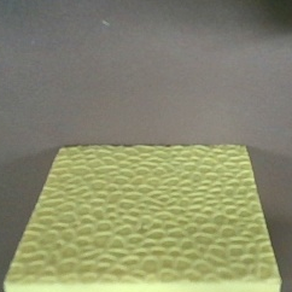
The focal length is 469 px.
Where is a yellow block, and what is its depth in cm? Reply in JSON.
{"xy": [142, 253], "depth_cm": 10.4}
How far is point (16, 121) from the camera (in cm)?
14.3
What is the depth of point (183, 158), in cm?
14.2
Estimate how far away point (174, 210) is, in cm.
11.8
